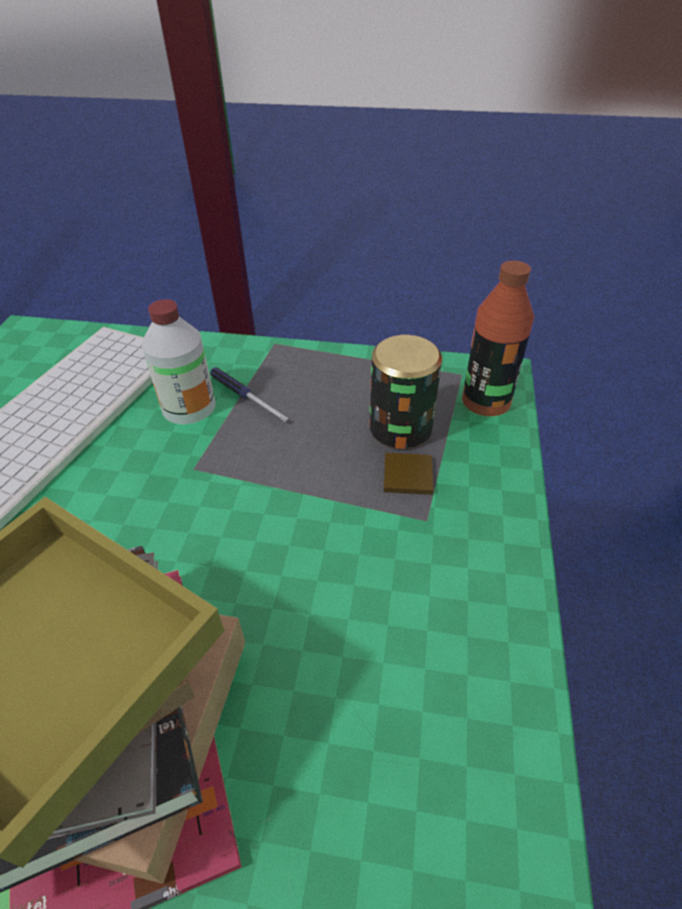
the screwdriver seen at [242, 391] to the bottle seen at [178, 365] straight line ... 4.0 in.
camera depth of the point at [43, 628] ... 14.7 in.
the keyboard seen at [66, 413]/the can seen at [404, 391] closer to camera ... The can.
